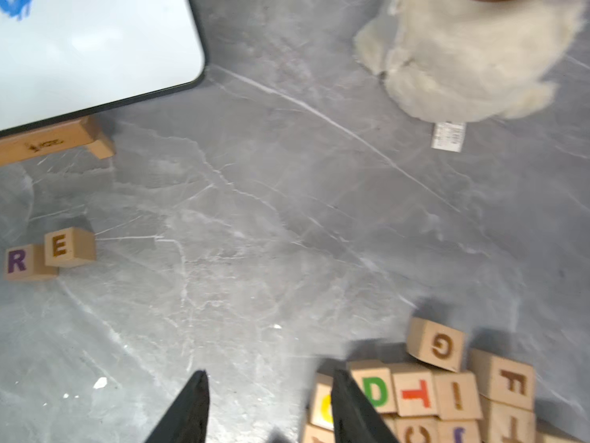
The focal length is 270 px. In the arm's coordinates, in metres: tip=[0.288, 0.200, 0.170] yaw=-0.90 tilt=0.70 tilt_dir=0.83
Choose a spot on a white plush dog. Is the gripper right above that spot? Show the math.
White plush dog: pixel (463, 57)
Spot straight below the gripper: (281, 334)
Offset right in the picture ≈ 0.134 m
Offset up in the picture ≈ 0.185 m
Picture right, in the arm's axes = (cos(yaw), sin(yaw)) = (cos(-0.90), sin(-0.90)) = (0.622, -0.783)
Picture up, in the arm's axes = (-sin(yaw), cos(yaw)) = (0.783, 0.622)
Move = offset right · picture right + offset up · picture up = 0.134 · (0.622, -0.783) + 0.185 · (0.783, 0.622) = (0.228, 0.010) m
Goal = tip + move = (0.288, 0.200) + (0.228, 0.010) = (0.516, 0.210) m
Distance to move = √(0.228² + 0.010²) = 0.228 m
Lined up (within 0.02 m)? 0.228 ≥ 0.02, so no
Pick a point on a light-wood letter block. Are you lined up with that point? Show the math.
Light-wood letter block: pixel (505, 377)
Spot straight below the gripper: (281, 334)
Offset right in the picture ≈ 0.171 m
Offset up in the picture ≈ -0.023 m
Picture right, in the arm's axes = (cos(yaw), sin(yaw)) = (cos(-0.90), sin(-0.90)) = (0.622, -0.783)
Picture up, in the arm's axes = (-sin(yaw), cos(yaw)) = (0.783, 0.622)
Move = offset right · picture right + offset up · picture up = 0.171 · (0.622, -0.783) + (-0.023) · (0.783, 0.622) = (0.088, -0.148) m
Goal = tip + move = (0.288, 0.200) + (0.088, -0.148) = (0.376, 0.052) m
Distance to move = √(0.088² + (-0.148)²) = 0.172 m
Lined up (within 0.02 m)? 0.172 ≥ 0.02, so no
